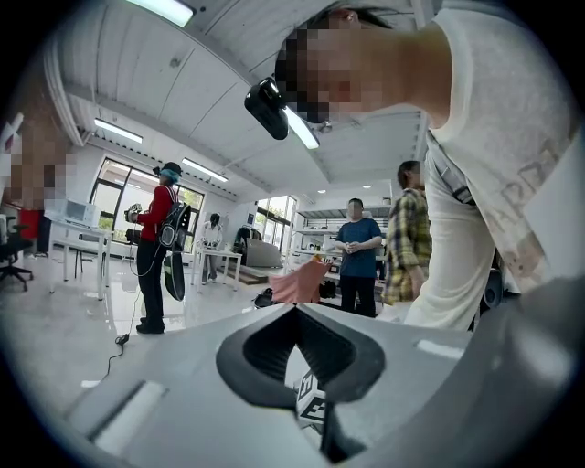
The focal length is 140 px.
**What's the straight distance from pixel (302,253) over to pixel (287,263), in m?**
0.44

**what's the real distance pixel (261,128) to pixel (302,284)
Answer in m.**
2.53

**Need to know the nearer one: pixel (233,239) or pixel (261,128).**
pixel (261,128)

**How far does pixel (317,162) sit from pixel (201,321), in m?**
3.21

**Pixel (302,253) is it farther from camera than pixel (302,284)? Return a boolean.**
True

